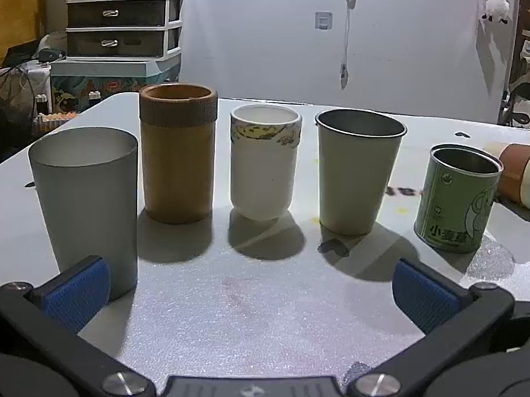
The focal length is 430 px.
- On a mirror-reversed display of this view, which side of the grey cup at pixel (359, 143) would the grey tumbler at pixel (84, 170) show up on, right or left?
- Right
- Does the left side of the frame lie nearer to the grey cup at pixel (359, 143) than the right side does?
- No
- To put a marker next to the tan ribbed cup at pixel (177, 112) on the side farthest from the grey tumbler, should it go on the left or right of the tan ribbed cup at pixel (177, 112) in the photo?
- Right
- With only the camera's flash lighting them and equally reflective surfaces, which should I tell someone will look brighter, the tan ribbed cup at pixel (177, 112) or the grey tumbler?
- The grey tumbler
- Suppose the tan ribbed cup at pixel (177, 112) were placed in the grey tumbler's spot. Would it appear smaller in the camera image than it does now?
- No
